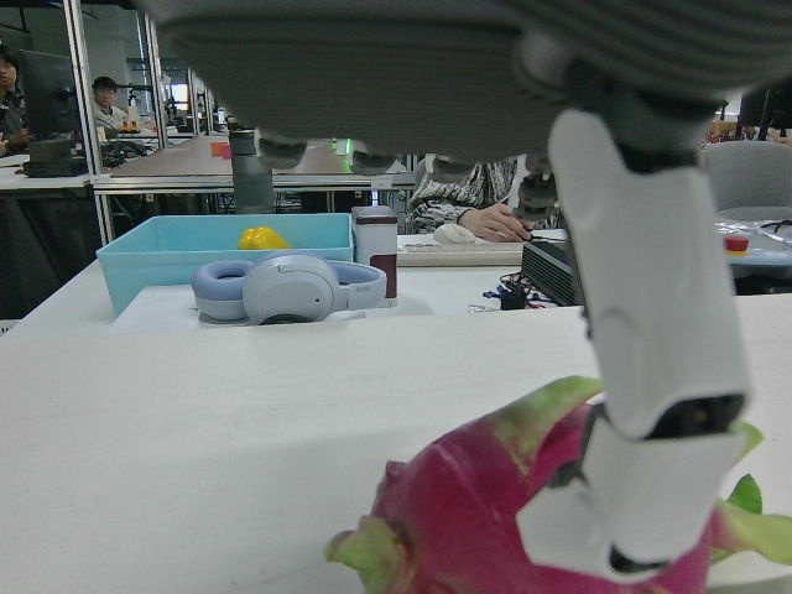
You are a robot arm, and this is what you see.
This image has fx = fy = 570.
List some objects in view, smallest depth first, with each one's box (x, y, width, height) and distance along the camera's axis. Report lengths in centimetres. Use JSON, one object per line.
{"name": "blue headphones", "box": [192, 250, 194, 74], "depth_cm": 53.8}
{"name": "red emergency stop button", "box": [724, 235, 25, 17], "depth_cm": 72.7}
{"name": "yellow fruit", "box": [238, 225, 53, 25], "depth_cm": 83.3}
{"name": "light blue plastic bin", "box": [97, 213, 256, 103], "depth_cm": 90.8}
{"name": "white keyboard", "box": [397, 243, 126, 23], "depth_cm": 101.7}

